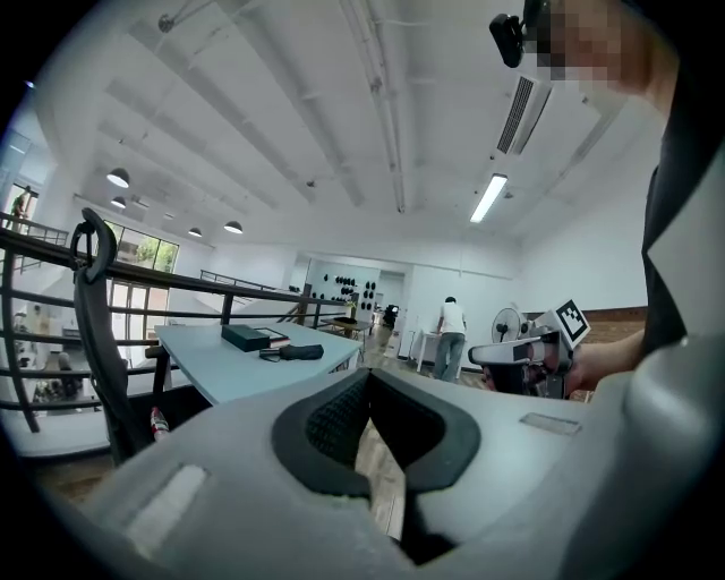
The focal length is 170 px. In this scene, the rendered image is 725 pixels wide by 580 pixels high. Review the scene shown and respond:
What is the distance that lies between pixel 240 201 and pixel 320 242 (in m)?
3.159

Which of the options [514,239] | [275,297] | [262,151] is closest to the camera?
[275,297]

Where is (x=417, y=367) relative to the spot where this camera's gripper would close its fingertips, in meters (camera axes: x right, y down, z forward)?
(0.995, 1.518, 2.906)

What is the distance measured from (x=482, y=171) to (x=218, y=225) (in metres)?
8.673

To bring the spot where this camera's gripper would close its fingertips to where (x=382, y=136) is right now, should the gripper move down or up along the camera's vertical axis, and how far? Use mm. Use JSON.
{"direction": "up", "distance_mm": 2214}

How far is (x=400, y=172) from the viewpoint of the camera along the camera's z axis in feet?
8.978

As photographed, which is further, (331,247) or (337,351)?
(331,247)

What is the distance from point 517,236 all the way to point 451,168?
2.476 metres

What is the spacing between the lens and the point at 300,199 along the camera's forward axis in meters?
4.636

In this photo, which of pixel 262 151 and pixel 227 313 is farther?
pixel 262 151

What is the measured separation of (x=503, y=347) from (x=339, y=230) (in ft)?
15.269

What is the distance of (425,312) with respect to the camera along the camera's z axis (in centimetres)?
354.0

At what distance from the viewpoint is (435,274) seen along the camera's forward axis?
143.39 inches

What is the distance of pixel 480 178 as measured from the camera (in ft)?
7.834

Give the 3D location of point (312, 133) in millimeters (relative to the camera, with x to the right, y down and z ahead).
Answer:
(-853, -2468, 2154)

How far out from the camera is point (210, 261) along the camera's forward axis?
235.53 inches

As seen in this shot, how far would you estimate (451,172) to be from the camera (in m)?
2.549

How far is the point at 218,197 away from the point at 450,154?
620.5cm

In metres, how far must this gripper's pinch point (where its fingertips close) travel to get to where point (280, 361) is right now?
0.791

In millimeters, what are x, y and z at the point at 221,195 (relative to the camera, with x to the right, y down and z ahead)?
(-4463, -2815, 4029)

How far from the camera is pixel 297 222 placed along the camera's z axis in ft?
16.166

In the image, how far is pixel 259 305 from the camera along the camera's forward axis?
2887mm

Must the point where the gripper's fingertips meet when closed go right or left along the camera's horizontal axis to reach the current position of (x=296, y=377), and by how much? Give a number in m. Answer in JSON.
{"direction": "left", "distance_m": 0.287}

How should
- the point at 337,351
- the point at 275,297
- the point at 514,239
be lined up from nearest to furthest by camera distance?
1. the point at 337,351
2. the point at 275,297
3. the point at 514,239

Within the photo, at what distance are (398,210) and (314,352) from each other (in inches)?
155.48

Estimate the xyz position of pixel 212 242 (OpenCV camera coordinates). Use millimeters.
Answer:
(-6546, -1836, 5803)
